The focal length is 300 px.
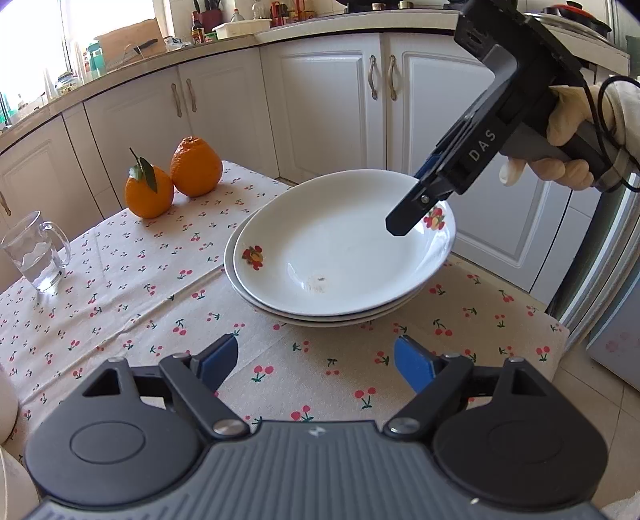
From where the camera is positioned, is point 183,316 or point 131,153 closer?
point 183,316

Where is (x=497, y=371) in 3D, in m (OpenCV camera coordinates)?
(0.064, 0.037, 0.088)

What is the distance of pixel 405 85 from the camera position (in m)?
0.695

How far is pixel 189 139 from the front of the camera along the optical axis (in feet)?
1.247

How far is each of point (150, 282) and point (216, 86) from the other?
3.396 ft

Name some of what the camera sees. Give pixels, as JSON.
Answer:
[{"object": "top plate", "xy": [340, 248]}]

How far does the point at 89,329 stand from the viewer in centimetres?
23.8

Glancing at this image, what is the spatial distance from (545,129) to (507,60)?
5.3cm

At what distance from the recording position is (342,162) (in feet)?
3.500

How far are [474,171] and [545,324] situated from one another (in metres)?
0.156

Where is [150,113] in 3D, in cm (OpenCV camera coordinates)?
(-60.8, -56.7, 85.8)

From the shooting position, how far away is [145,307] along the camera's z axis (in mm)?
258

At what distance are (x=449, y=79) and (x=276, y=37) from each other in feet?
2.179

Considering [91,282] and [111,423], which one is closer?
[111,423]

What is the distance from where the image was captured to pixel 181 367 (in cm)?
9.1

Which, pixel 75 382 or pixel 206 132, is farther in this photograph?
pixel 206 132

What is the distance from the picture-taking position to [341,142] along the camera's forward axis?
1.005m

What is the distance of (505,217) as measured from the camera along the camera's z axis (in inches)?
27.56
